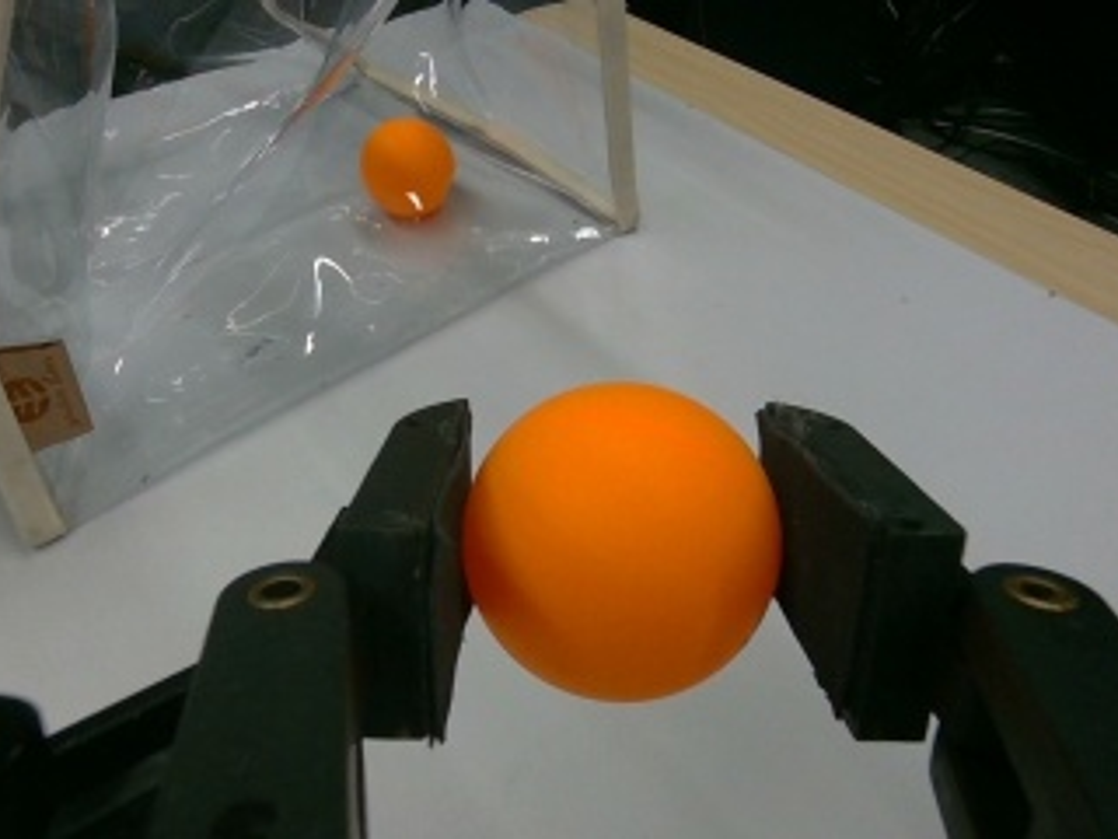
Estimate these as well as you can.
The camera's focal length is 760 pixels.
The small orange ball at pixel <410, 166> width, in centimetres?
That'd be about 3.9 cm.

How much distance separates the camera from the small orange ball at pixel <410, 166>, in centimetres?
Approximately 31.2 cm.

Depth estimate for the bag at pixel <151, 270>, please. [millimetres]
About 311 mm.

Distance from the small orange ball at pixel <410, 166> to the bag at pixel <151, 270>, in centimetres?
About 11.5 cm, straight-line.

